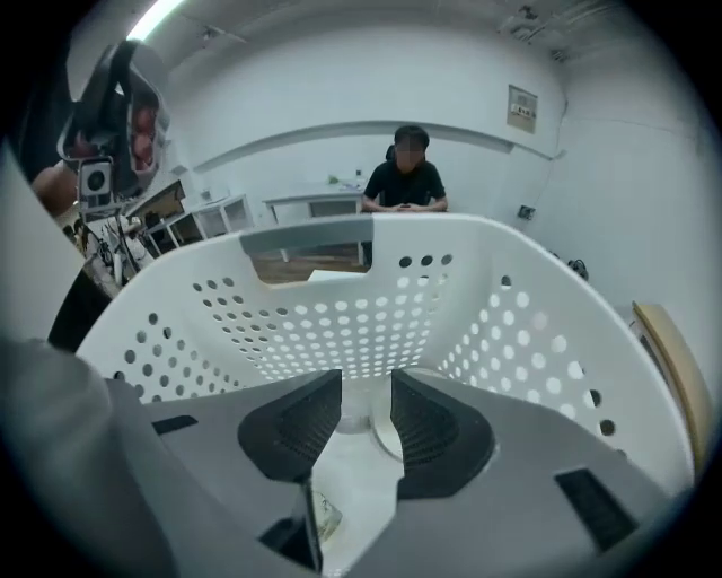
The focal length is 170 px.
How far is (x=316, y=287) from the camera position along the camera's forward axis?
0.115 meters

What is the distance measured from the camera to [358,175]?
2008 mm

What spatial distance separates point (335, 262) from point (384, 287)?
6.095 feet

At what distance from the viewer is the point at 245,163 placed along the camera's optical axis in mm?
1986

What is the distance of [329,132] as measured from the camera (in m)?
1.683

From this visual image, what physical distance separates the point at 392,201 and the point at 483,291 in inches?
48.06

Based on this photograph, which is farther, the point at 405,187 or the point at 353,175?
the point at 353,175

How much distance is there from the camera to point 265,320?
0.129 meters

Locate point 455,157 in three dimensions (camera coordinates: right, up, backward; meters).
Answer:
(1.153, 1.628, -1.663)

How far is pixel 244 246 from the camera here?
0.300 feet

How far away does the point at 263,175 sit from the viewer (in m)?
2.116

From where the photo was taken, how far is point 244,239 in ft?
0.292

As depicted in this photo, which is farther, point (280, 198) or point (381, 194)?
point (280, 198)

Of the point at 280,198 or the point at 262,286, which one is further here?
the point at 280,198

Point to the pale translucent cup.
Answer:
(358, 416)

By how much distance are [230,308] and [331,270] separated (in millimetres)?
1724

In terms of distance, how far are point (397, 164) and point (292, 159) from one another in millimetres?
1849

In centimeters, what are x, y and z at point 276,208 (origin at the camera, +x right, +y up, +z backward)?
(-137.0, 129.0, -243.9)

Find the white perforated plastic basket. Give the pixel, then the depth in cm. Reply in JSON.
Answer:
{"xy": [340, 304], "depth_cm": 12.6}
